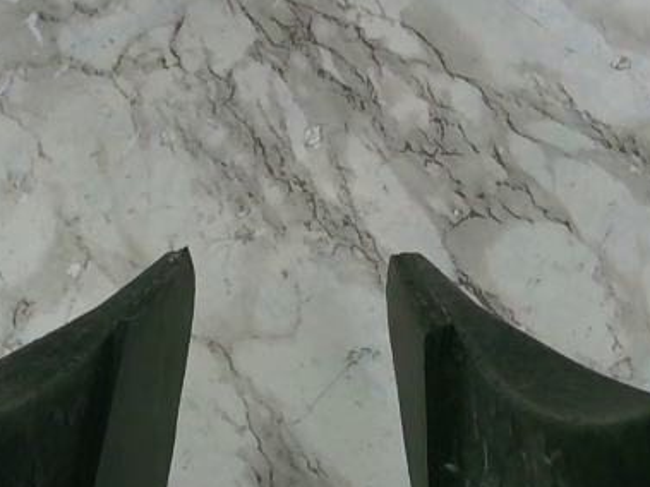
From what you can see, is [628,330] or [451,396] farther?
[628,330]

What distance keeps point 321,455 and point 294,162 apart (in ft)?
0.41

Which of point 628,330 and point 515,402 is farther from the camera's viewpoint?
point 628,330

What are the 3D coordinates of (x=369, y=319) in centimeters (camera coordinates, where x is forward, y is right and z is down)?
(28.8, 1.9, 3.1)

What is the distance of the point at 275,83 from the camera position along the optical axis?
12.37 inches

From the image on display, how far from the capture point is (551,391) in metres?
0.08

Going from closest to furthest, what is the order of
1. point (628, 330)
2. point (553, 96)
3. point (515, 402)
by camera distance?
point (515, 402) → point (628, 330) → point (553, 96)

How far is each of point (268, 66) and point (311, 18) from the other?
0.106 ft

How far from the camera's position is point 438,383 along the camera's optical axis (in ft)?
0.32

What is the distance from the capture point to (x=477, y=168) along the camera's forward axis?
298 millimetres

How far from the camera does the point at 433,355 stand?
0.323 feet

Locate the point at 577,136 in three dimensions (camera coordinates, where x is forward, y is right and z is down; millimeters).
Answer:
(297, 112, -48)

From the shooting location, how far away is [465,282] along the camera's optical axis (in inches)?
11.35

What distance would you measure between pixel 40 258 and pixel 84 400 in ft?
0.81

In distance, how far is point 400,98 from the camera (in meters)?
0.31

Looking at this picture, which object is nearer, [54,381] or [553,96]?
[54,381]

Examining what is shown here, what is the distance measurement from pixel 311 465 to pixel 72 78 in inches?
8.32

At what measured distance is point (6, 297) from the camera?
304mm

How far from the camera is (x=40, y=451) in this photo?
0.224 ft

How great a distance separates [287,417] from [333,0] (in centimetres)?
19.4

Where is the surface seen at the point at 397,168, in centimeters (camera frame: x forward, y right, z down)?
(30.1, 3.2, -3.4)

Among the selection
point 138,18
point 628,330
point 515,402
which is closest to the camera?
point 515,402

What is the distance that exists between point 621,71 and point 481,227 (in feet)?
0.32
